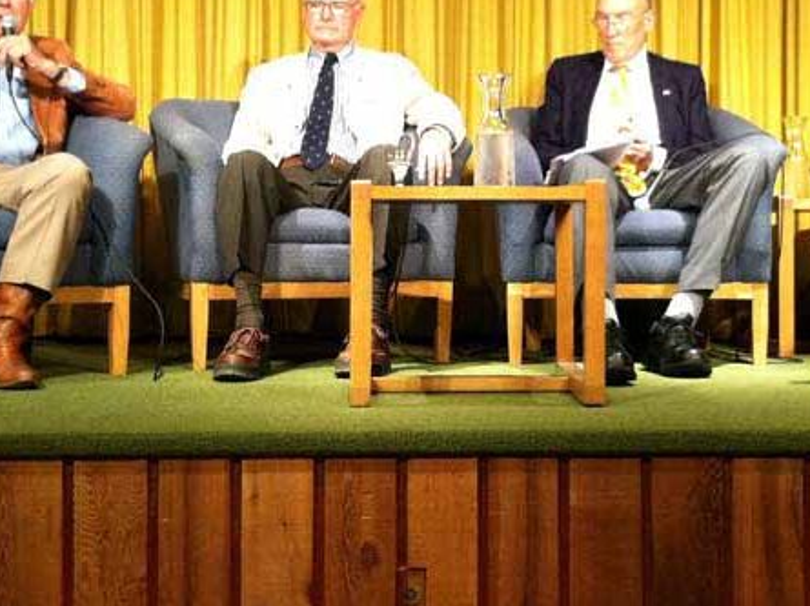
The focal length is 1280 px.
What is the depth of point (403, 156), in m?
2.91
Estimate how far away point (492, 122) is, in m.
2.82
